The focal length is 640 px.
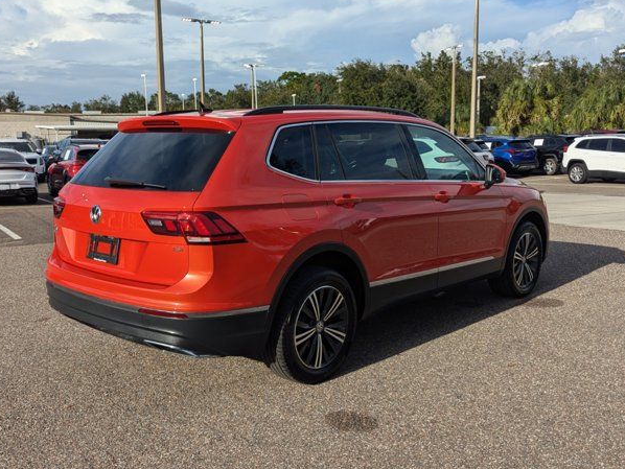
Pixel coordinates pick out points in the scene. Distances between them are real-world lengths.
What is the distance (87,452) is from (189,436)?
528 mm

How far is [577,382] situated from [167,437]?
8.55ft

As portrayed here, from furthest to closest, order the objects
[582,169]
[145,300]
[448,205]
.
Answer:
1. [582,169]
2. [448,205]
3. [145,300]

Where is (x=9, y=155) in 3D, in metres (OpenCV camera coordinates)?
(-7.36, -1.93, 15.56)

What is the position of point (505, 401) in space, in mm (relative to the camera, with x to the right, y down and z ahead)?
(1168, 1013, 3895)

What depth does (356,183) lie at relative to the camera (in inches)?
173

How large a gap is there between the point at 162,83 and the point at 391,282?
1554 cm

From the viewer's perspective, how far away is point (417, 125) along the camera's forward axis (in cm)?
516

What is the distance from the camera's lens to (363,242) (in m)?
4.35

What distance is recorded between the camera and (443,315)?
227 inches

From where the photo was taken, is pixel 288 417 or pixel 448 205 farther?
pixel 448 205

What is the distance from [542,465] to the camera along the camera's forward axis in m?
3.16

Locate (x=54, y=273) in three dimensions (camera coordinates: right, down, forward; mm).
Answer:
(-1724, 259, 4279)

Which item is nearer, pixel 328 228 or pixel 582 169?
pixel 328 228

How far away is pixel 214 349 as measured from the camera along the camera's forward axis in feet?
11.9

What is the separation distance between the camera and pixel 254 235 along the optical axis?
144 inches

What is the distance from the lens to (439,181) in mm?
5149

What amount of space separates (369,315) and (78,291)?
6.49ft

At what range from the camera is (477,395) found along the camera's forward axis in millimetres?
3989

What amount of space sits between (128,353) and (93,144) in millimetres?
15437

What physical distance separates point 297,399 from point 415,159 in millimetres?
2113

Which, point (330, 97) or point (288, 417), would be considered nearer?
point (288, 417)

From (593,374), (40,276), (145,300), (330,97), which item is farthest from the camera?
(330,97)
